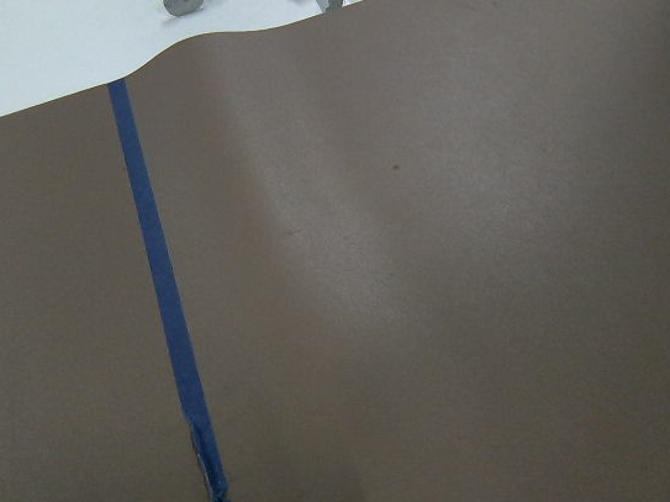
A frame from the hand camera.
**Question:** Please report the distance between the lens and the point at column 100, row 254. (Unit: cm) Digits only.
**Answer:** 27.2

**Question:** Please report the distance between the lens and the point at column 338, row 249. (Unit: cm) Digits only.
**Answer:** 26.3

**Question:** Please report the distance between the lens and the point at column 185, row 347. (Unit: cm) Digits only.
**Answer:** 24.7

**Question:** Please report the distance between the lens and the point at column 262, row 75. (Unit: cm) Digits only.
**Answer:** 31.6

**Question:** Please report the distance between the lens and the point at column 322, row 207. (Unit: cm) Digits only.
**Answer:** 27.4

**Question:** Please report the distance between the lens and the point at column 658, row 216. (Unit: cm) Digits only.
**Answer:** 25.6

